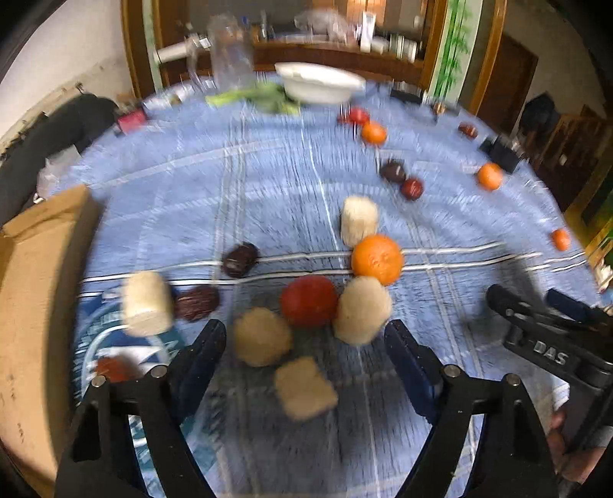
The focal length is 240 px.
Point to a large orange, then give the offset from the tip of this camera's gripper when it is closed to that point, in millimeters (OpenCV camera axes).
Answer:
(377, 259), offset (43, -34, 4)

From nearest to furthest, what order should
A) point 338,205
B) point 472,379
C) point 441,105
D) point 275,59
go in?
1. point 472,379
2. point 338,205
3. point 441,105
4. point 275,59

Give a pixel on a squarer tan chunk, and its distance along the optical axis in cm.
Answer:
[305,387], 9.1 cm

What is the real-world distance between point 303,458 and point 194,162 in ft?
0.90

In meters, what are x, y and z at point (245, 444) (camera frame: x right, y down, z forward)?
(-0.031, 0.097, 0.092)

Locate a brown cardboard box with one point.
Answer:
(35, 291)

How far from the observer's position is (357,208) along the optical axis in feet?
0.49

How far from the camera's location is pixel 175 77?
30.64 inches

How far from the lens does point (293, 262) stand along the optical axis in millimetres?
159

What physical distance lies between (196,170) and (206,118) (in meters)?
0.15

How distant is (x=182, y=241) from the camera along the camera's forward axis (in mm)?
165

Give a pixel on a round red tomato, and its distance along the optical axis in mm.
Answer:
[308, 301], 117 mm

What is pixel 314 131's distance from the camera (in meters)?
0.26

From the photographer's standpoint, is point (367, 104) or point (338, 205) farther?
point (367, 104)

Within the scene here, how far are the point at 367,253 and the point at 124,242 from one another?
0.20 meters

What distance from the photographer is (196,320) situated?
12.9 centimetres

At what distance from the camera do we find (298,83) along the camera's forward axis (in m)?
0.28

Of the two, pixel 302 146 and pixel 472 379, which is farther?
pixel 302 146

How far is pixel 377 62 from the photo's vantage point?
24.69 inches

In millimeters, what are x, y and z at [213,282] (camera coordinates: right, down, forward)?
(-61, 16, 147)

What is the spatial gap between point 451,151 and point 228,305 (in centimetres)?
35.7
